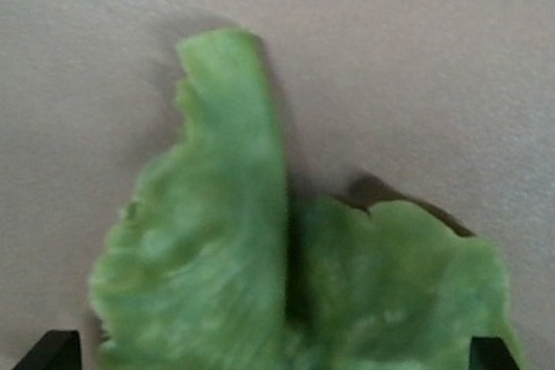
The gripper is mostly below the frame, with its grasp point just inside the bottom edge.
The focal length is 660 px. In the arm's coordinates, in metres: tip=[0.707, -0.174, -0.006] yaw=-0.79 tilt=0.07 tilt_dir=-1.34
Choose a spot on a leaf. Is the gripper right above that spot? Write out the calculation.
Leaf: pixel (294, 350)
Going straight down, the gripper lands at: (276, 368)
Gap right in the image ≈ 0.005 m
Gap up in the image ≈ 0.008 m
Image right, in the arm's axes = (cos(yaw), sin(yaw)) = (cos(-0.79), sin(-0.79)) = (0.704, -0.710)
Image up, in the arm's axes = (-sin(yaw), cos(yaw)) = (0.710, 0.704)
Move = gap right * image right + gap up * image up = 0.005 * (0.704, -0.710) + 0.008 * (0.710, 0.704) = (0.009, 0.002) m
Target = tip + move = (0.707, -0.174) + (0.009, 0.002) = (0.716, -0.172) m
Distance to move = sqrt(0.009^2 + 0.002^2) = 0.009 m
Lined up (within 0.02 m)? 0.009 < 0.02, so yes
